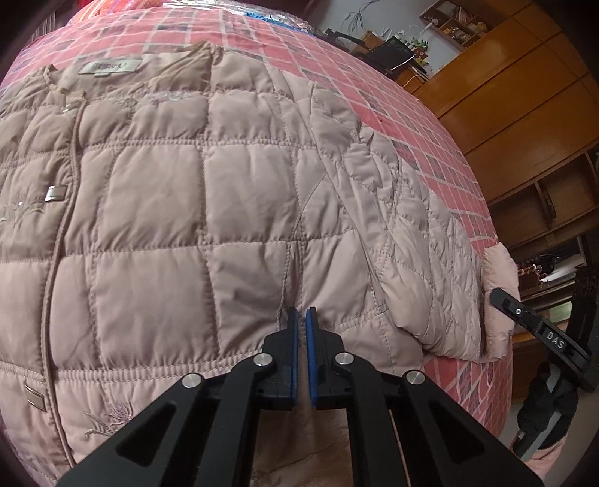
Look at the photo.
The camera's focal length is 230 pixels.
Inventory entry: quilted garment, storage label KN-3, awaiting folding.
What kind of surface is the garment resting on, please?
A bed with a checked cover
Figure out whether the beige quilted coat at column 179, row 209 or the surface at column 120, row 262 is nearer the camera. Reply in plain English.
The surface at column 120, row 262 is closer.
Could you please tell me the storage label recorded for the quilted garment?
KN-3
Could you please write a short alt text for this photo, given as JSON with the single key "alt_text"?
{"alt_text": "A pale quilted jacket laid out on a bed with a pink checked cover, with black gripper jaws in the foreground."}
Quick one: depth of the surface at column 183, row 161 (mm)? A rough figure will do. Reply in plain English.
Looks like 115 millimeters.
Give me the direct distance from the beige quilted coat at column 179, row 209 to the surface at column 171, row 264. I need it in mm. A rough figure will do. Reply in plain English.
Somewhere around 30 millimeters.
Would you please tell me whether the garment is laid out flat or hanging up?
Laid out flat
